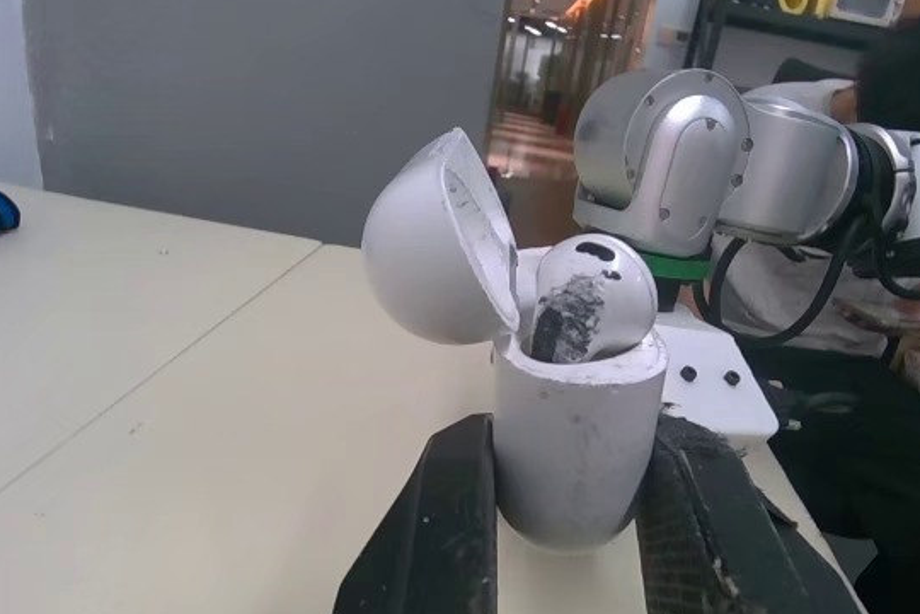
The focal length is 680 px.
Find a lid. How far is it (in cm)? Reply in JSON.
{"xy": [438, 248], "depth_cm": 7.3}
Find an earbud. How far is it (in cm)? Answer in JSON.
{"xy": [595, 283], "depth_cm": 7.8}
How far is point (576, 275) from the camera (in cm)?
7.8
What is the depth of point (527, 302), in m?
0.079
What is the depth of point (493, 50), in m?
0.707
